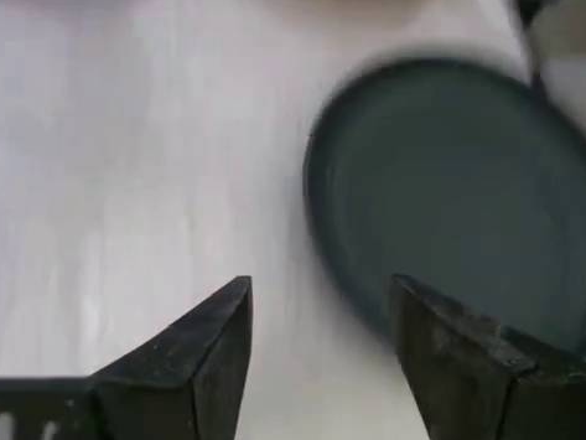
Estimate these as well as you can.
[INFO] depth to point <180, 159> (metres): 0.215
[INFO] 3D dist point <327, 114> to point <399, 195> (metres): 0.062
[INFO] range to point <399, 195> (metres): 0.233
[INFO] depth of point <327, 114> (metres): 0.227
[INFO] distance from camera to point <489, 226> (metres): 0.241
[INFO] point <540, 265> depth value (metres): 0.239
